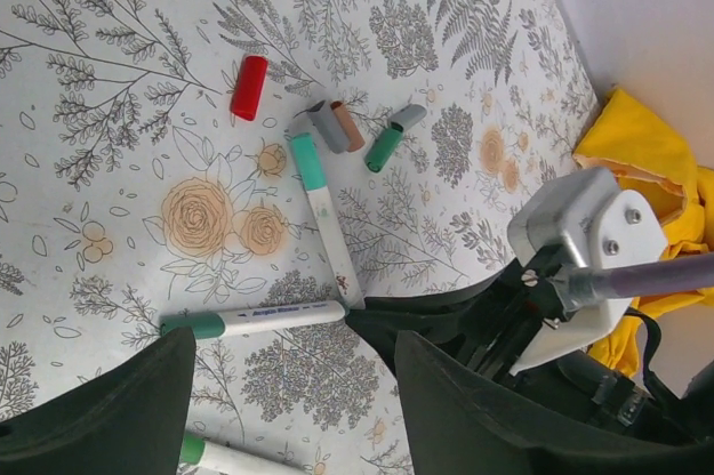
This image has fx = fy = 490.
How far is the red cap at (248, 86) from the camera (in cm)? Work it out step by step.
Actual span ~ 3.2 cm
Endpoints: (241, 117), (256, 56)
Span in pixels = sqrt((256 - 241)**2 + (117 - 56)**2) = 63 px
Depth = focal length * actual span / span in pixels = 490 * 3.2 / 63 = 24.9 cm
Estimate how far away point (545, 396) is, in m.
0.22
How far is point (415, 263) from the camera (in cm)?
36.8
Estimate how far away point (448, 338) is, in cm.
22.4
